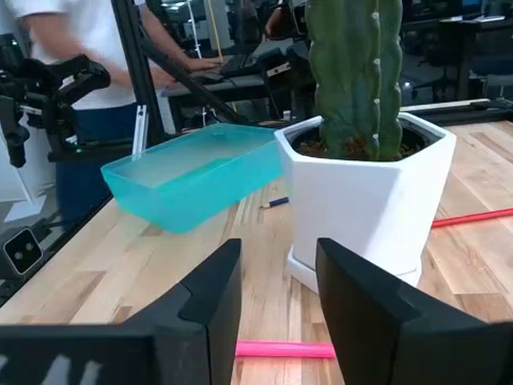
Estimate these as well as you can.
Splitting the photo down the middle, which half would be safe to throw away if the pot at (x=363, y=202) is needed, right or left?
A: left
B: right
A

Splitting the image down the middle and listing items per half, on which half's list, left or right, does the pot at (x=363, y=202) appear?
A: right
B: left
A

